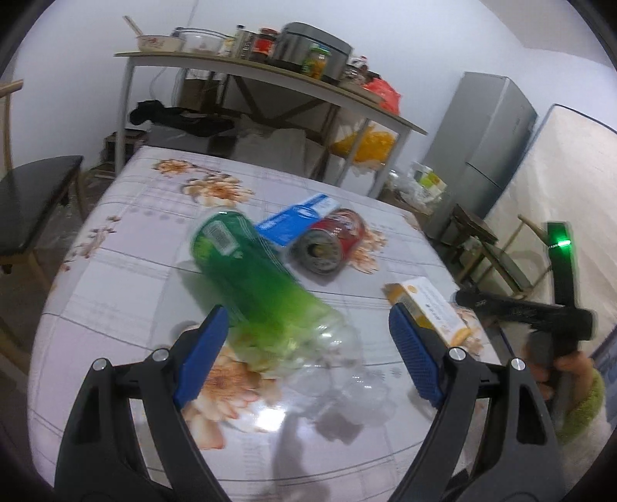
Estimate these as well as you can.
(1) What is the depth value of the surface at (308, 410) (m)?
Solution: ~0.156 m
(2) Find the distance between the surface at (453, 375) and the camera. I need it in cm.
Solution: ~6.0 cm
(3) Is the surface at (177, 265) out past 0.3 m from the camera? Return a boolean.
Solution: false
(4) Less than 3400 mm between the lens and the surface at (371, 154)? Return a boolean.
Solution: true
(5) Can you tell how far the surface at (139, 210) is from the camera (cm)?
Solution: ~26.1 cm
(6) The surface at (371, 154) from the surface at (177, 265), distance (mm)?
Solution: ~1701 mm
